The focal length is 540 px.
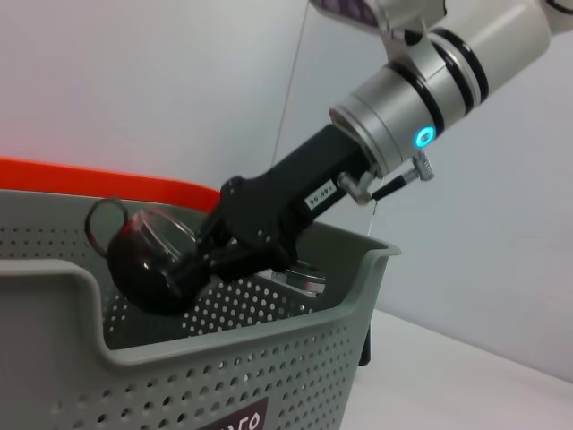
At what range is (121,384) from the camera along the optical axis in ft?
0.689

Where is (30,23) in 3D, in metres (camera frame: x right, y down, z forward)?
(-0.186, -0.145, 0.410)

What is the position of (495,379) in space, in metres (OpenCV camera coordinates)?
(0.291, 0.219, 0.748)

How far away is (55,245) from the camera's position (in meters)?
0.453

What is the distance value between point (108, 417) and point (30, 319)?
2.29 inches

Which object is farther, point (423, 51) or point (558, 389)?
point (558, 389)

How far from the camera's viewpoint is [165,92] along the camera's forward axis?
53.0 cm

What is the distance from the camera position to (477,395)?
2.213ft

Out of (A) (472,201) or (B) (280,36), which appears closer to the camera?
(B) (280,36)

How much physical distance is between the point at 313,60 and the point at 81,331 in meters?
0.597

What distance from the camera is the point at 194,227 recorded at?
530mm

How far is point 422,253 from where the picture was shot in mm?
957

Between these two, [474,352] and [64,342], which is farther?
[474,352]

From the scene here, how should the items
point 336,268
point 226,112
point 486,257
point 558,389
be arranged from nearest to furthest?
point 336,268 < point 226,112 < point 558,389 < point 486,257

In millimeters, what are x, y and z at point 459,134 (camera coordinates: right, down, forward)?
(304, -143, 934)

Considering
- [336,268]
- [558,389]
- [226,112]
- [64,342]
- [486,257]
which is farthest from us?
[486,257]

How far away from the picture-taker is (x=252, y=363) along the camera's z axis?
274 mm

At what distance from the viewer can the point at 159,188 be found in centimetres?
51.8

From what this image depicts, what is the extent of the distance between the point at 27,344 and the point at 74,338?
16 mm

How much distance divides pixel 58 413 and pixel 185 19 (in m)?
0.424

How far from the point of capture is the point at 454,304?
36.04 inches

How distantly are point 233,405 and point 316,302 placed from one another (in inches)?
7.70

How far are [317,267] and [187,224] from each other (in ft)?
0.483
